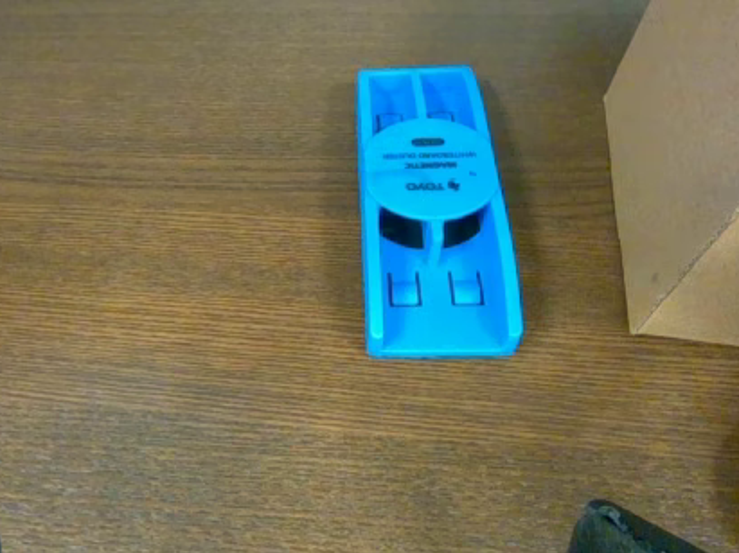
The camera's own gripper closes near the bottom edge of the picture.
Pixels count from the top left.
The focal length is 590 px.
What is the remaining forward travel for the fingers to reach the box at column 734, row 99? Use millimetres.

108 millimetres.

How far left/right must the TCP travel to sit in line with the box at column 734, row 99? Use millimetres.

Right by 129 millimetres.

Before grasping, in my camera's picture, do I need to go up or down to point straight at the box at column 734, row 99?

Up.

